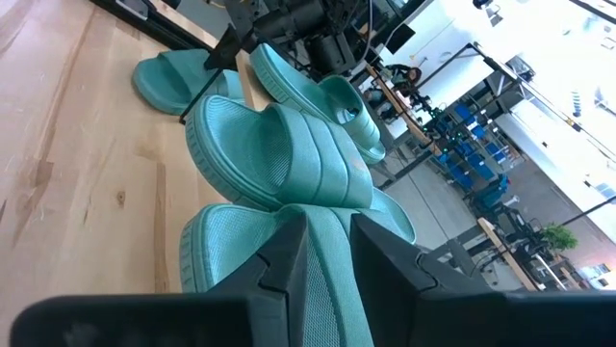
What depth would a depth sensor at the camera report for pixel x=477, y=258? I need it in metres. Answer: about 2.75 meters
Can you see whether pixel x=260, y=280 or pixel x=320, y=225 is farther from the camera? Answer: pixel x=320, y=225
Pixel x=590, y=158 vs pixel x=236, y=53, which is nearer the lens? Answer: pixel x=236, y=53
What depth does the camera see pixel x=546, y=276 at? I need it in metres. Answer: about 2.42 meters
So how far is pixel x=546, y=276 from pixel x=260, y=280? I need it in metres. Answer: about 3.12 meters
What depth would a depth sensor at the camera report for pixel x=434, y=236? I need it in metres. Answer: about 4.01 meters
